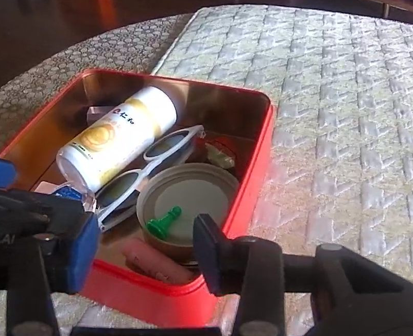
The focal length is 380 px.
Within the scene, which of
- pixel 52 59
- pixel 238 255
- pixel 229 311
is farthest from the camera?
pixel 52 59

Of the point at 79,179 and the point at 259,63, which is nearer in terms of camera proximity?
the point at 79,179

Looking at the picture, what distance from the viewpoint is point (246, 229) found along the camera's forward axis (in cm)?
28.1

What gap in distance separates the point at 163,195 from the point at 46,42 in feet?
5.542

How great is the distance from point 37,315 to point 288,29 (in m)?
0.516

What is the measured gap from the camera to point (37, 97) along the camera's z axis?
44.2 cm

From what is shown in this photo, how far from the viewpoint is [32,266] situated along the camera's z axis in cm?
7.4

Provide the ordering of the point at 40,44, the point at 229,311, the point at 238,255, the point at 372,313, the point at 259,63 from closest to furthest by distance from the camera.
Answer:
the point at 372,313 < the point at 238,255 < the point at 229,311 < the point at 259,63 < the point at 40,44

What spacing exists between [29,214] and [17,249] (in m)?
0.067

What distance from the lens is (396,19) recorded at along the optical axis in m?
1.568

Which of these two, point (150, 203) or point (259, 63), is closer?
point (150, 203)

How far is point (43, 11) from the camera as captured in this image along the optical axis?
1.955 meters

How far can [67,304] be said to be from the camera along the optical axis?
0.246 metres

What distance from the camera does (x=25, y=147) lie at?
29.4 cm

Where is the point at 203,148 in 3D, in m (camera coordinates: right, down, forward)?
(-0.002, -0.017, 0.330)

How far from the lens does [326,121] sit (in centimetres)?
37.5

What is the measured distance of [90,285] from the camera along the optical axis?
0.227m

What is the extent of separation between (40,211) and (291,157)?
0.239 metres

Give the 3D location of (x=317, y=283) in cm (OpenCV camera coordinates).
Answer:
(2.7, 2.7, 8.5)

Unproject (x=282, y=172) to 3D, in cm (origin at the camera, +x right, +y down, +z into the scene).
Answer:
(6.6, 0.4, 33.0)

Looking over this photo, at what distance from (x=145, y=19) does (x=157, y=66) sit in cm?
140.8

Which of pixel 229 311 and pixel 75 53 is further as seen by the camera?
pixel 75 53

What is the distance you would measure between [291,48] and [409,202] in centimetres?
26.8
